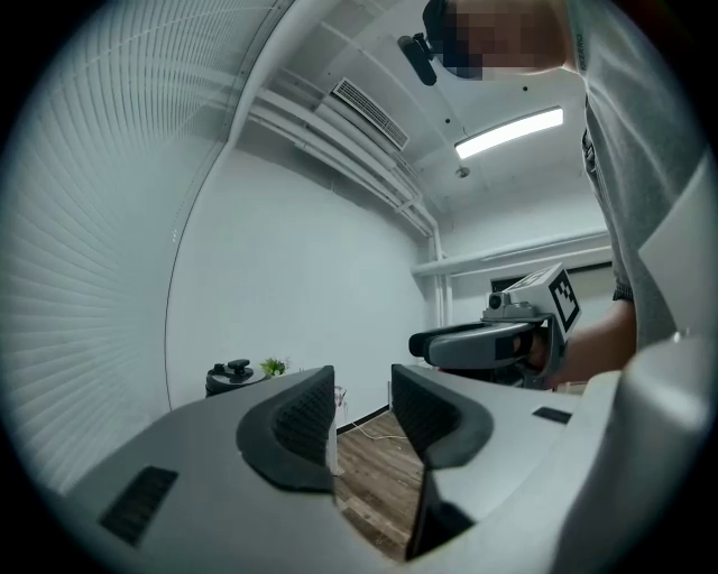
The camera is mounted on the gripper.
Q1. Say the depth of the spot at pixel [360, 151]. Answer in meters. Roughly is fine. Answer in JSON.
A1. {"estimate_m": 1.4}

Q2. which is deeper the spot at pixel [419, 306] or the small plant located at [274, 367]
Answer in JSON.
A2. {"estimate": "spot at pixel [419, 306]"}

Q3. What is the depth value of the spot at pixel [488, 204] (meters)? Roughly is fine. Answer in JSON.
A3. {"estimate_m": 2.2}

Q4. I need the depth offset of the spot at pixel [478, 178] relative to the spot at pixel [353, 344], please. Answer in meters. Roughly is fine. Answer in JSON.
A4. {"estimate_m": 0.4}

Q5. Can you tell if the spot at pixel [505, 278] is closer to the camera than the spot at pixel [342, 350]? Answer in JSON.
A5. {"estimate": false}

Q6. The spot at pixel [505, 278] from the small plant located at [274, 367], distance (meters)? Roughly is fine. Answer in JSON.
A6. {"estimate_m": 2.9}

